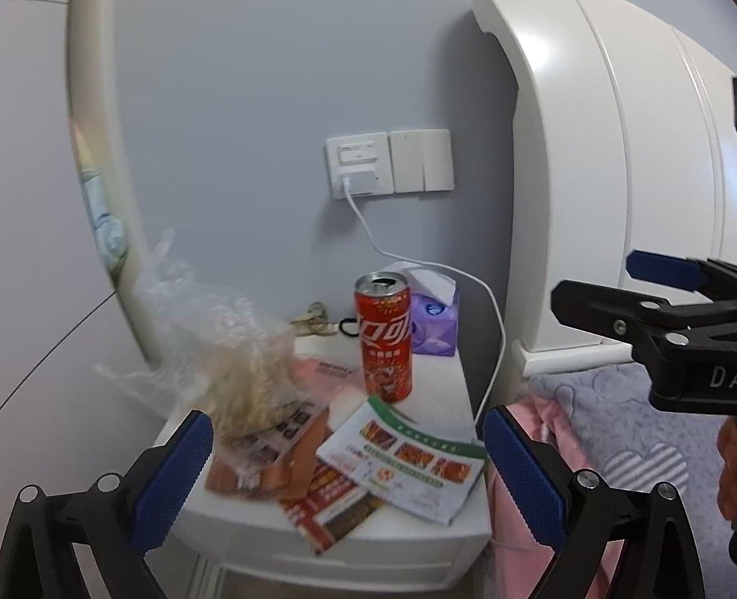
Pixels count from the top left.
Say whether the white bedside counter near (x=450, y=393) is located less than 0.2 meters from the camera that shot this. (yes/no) no
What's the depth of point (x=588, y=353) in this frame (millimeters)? 351 millimeters
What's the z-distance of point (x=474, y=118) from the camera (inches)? 15.7 inches
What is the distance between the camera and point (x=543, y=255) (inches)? 12.6 inches
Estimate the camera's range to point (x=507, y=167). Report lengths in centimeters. 42.7 centimeters
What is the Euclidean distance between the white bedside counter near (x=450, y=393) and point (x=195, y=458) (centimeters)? 33.6 centimeters
